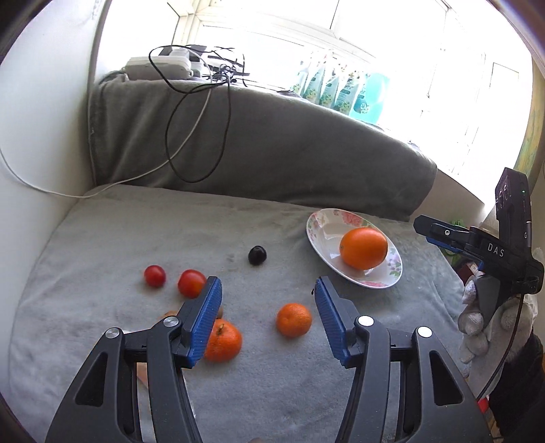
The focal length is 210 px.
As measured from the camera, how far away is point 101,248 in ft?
0.694

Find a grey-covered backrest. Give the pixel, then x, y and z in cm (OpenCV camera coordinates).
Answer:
(273,143), at (0.8, -14.6, 34.9)

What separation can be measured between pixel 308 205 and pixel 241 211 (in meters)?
0.162

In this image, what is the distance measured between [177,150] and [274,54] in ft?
2.998

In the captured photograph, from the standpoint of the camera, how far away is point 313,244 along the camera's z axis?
0.922 ft

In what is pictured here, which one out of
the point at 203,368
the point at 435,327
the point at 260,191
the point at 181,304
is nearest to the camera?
the point at 203,368

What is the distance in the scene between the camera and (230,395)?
137 millimetres

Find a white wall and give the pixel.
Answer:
(41, 136)

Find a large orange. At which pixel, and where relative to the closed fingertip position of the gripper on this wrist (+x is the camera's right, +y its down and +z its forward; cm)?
(363,248), offset (13.1, -0.5, 13.4)

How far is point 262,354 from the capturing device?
17.7 cm

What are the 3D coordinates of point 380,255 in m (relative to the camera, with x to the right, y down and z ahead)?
(0.157, 0.040, 0.260)

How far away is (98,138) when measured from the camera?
256 mm

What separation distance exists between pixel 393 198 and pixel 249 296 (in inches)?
17.86

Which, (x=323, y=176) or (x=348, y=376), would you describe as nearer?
(x=348, y=376)

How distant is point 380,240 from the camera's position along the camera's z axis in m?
0.266

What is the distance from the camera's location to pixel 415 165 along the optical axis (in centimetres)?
41.8

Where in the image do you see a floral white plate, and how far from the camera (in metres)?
(320, 235), 0.332 metres

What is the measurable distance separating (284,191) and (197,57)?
337mm

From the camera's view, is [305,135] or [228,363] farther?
[305,135]

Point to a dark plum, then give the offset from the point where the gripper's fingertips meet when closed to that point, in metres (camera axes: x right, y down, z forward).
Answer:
(257,255), offset (-0.013, 0.002, 0.135)

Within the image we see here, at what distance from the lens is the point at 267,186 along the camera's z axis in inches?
15.97

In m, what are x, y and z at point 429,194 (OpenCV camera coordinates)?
(0.513, -0.101, 0.515)
